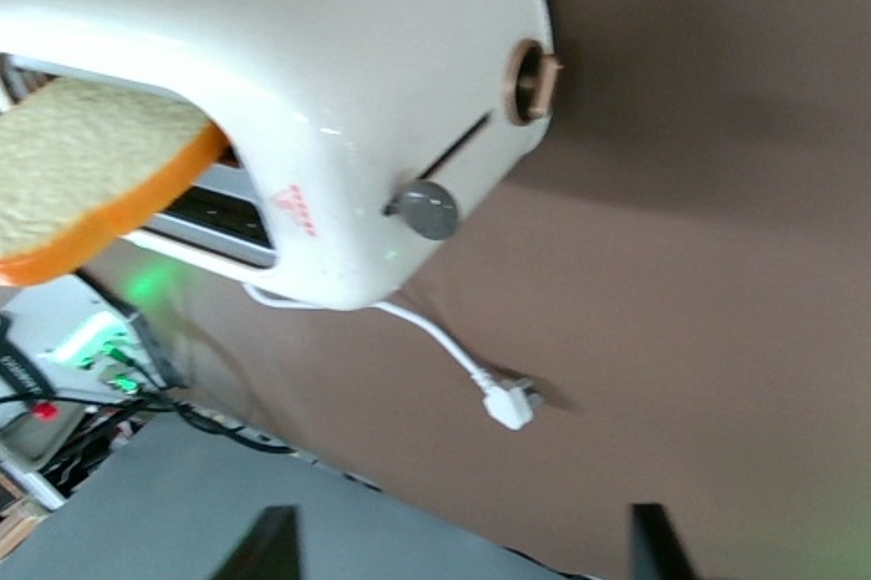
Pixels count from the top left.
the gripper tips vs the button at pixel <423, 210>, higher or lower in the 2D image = lower
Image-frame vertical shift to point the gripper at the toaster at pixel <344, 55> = up
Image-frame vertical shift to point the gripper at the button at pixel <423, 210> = up
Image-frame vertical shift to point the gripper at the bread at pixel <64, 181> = up
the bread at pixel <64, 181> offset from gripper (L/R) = left 16.0 cm
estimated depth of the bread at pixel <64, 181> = 25.9 cm
